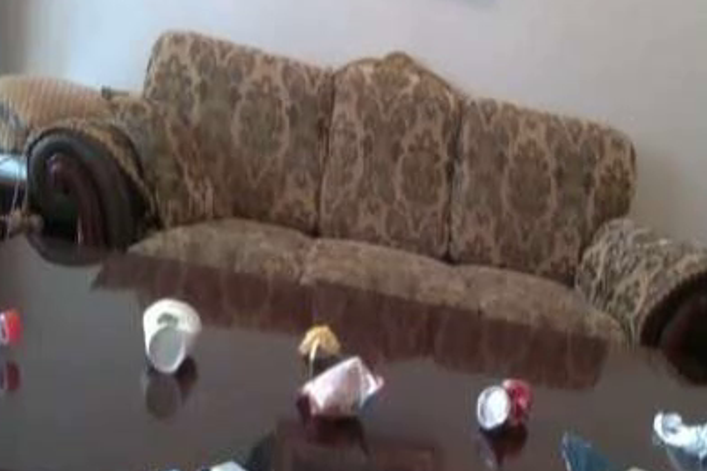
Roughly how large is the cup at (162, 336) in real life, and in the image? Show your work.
Real size: about 7.6 cm
Edge pixels: (144, 336), (197, 336)
Apparent size = 197 - 144 = 53 px
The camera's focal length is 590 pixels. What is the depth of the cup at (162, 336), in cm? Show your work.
Distance from the camera = focal length * real size / apparent size = 590 * 7.6 / 53 = 84.6 cm
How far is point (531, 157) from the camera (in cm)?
246.1
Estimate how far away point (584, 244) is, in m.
2.47
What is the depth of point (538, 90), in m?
2.75
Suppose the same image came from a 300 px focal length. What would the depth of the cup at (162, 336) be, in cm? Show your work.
Distance from the camera = focal length * real size / apparent size = 300 * 7.6 / 53 = 43.0 cm
